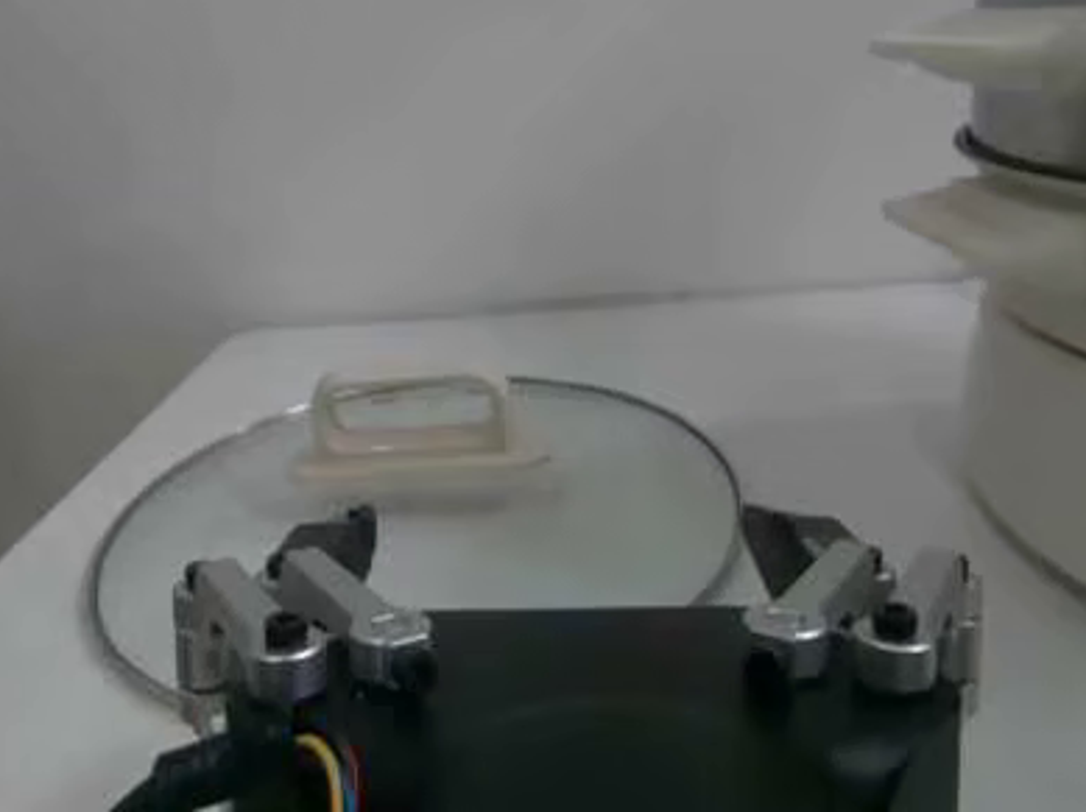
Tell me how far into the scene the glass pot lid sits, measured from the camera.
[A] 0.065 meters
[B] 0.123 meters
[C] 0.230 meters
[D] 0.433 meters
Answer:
D
